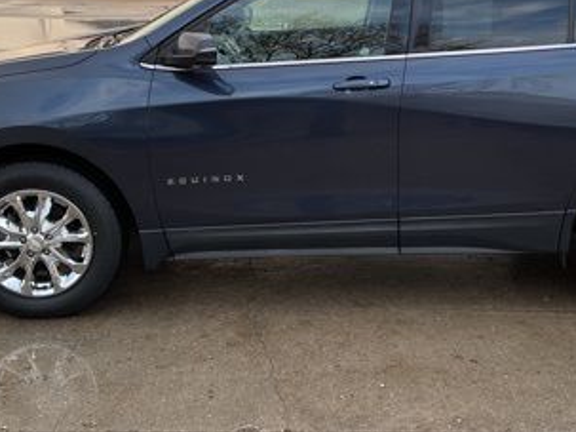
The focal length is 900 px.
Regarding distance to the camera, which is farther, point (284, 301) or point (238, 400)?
point (284, 301)

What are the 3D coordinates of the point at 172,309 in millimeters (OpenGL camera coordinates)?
(-569, -455, -4568)

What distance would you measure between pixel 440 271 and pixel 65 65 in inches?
90.2

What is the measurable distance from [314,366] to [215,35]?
1.57 meters

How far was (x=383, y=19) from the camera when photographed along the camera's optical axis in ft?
13.6

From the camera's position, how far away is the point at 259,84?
4088 millimetres

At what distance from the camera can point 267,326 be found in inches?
171

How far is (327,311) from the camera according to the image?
4511 millimetres

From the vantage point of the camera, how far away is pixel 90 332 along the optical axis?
4.31 m

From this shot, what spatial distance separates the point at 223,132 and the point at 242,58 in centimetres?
37

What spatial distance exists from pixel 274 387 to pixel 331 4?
1.76 m

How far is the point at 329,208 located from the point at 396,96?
2.00 feet

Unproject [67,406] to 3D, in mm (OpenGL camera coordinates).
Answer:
(-851, -730, -3652)

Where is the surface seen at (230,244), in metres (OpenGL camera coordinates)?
(-0.26, -0.13, -4.28)

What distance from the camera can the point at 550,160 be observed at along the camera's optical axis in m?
4.13

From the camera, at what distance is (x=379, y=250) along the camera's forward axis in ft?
14.1

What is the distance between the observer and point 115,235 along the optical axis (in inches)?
169

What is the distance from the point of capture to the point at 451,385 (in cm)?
374

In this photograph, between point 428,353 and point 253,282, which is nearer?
point 428,353

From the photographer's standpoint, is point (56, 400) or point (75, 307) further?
point (75, 307)

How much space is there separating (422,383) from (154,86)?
1.77 metres
